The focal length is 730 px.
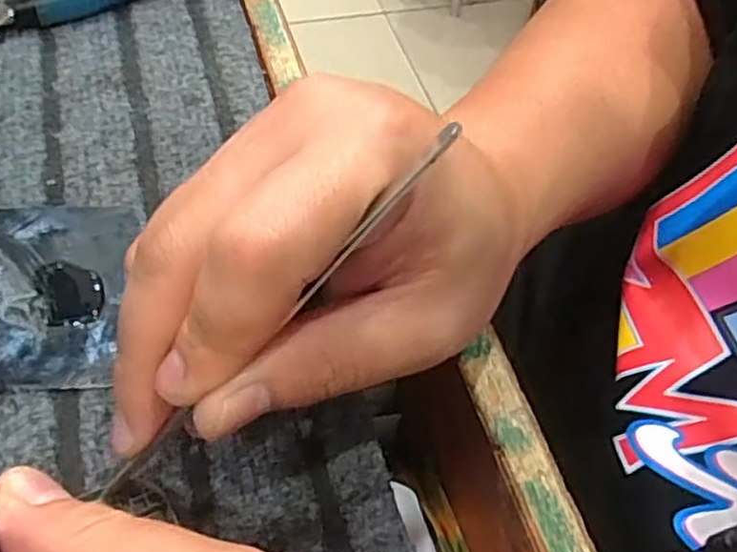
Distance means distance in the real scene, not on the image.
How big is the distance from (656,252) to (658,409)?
0.067 m

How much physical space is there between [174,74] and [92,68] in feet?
0.123

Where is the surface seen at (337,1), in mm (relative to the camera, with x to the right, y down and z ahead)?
(-79, -677, 1798)

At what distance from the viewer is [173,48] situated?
33.8 centimetres

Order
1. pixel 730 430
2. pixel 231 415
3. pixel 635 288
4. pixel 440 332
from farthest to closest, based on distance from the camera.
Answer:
1. pixel 635 288
2. pixel 730 430
3. pixel 440 332
4. pixel 231 415

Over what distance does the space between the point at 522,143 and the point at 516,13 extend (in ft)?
5.509

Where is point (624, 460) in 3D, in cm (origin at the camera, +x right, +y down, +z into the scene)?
(10.2, 7.4, 29.5)

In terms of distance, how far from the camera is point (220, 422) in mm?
172

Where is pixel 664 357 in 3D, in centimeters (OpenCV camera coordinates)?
(12.0, 3.4, 30.2)

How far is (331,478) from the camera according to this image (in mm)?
218

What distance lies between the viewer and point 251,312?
15.6cm

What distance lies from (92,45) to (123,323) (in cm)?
20.6

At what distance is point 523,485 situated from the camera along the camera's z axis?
0.226 metres

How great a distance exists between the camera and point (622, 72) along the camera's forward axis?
305 mm

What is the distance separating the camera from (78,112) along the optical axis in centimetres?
30.6

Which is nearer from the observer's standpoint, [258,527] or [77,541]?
[77,541]

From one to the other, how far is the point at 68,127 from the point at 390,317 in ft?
0.608

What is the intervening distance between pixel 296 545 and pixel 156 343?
2.87 inches

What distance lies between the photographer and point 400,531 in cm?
21.0

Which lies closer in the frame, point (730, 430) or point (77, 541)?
point (77, 541)

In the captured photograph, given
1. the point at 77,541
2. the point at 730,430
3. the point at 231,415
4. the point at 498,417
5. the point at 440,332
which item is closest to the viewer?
the point at 77,541

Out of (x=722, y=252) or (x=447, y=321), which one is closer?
(x=447, y=321)

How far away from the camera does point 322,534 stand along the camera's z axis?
0.680 feet
